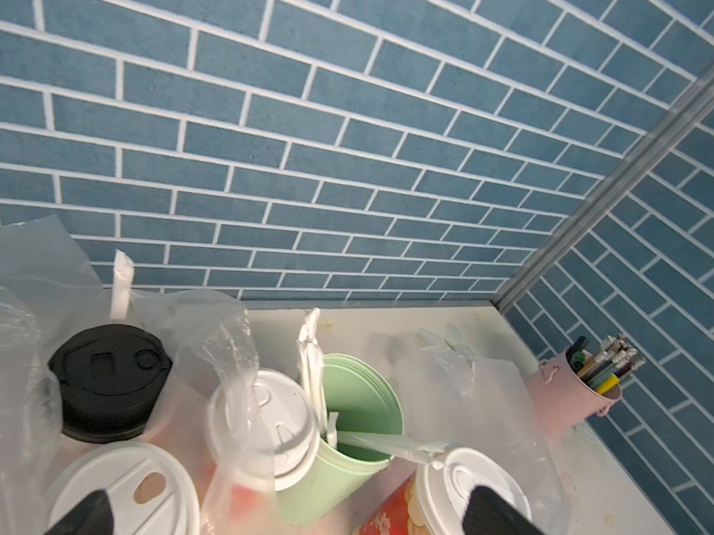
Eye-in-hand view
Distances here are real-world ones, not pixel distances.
From pixel [696, 113] to pixel [474, 111] it is 41.2cm.
Relative to the camera, pixel [319, 380] sits at a depth of 31.7cm.
Between pixel [474, 111] and pixel [386, 49], the one more in the foreground is pixel [386, 49].
Seen from the camera, pixel [252, 152] lies at a depth of 43.0cm.
Between pixel [696, 113] and pixel [357, 168], the nearer to the camera turns out to be pixel [357, 168].
From the viewpoint of this photo, pixel [347, 40] is 40.0cm away.
A straight line from pixel [252, 152] to pixel [386, 49] would be 18.1cm long.
